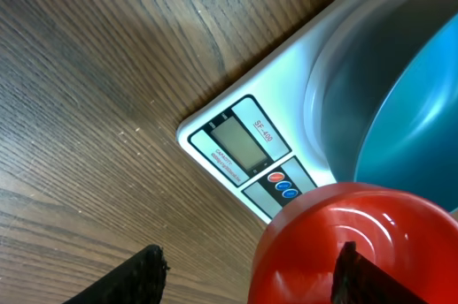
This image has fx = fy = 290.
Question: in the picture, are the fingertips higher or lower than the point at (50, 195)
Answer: Lower.

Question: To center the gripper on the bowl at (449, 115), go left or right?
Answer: Right.

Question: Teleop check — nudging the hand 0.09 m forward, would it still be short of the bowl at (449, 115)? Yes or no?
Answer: Yes.

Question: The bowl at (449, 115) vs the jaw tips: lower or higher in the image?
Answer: Higher.

